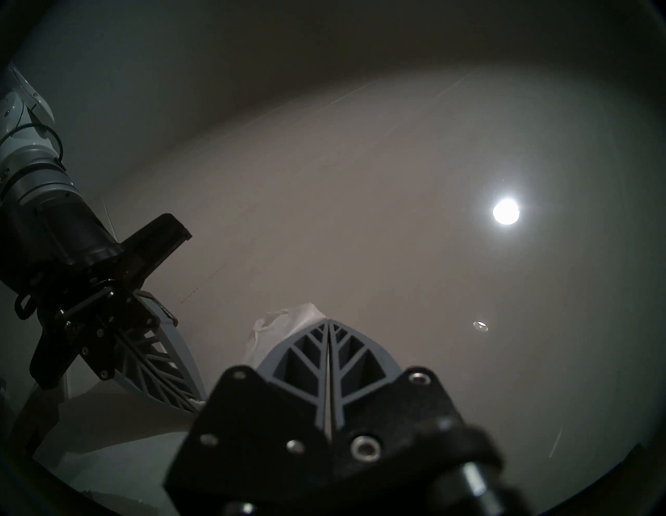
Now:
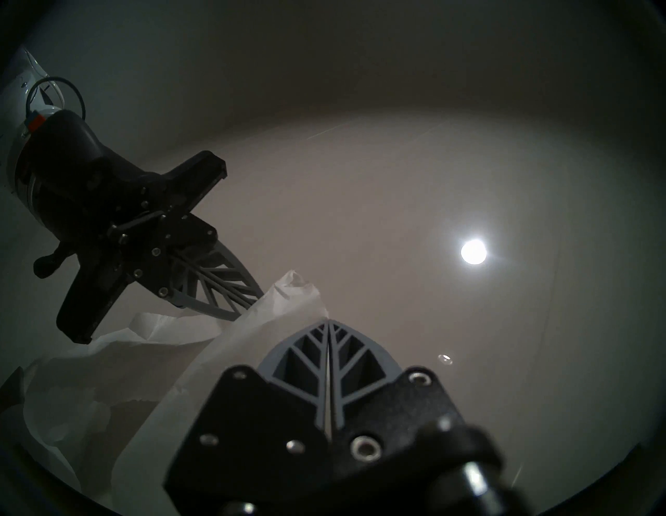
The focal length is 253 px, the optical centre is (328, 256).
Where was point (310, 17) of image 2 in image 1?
out of view
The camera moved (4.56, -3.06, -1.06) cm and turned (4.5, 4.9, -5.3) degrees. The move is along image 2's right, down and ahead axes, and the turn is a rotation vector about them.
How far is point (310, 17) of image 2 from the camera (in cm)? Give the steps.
In image 1: out of view, so can't triangulate
Estimated depth ≈ 114.1 cm
